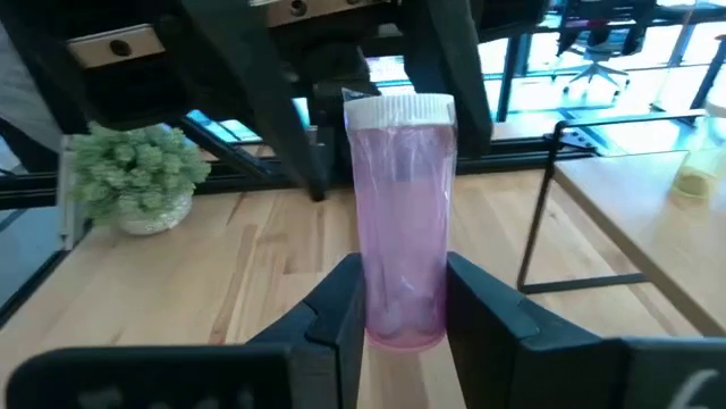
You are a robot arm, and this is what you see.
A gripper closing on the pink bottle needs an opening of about 1 inch.
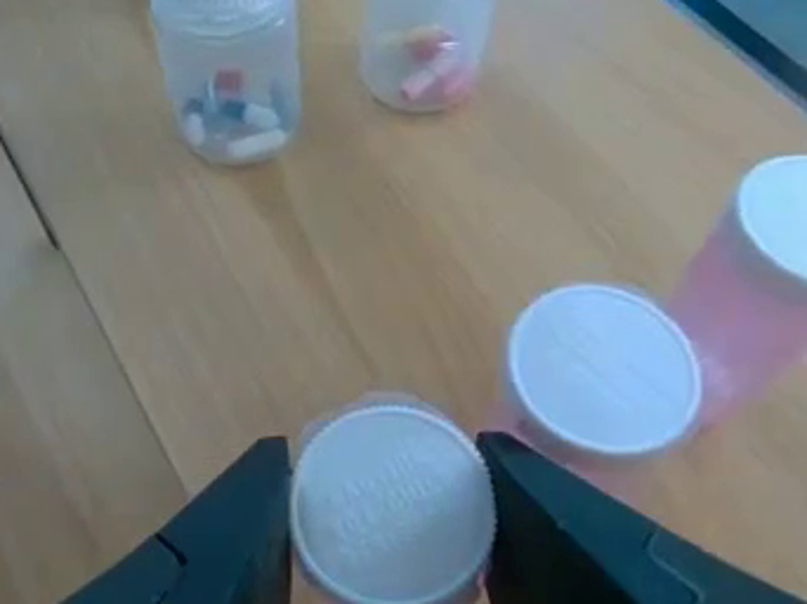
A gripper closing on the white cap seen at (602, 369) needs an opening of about 1 inch.
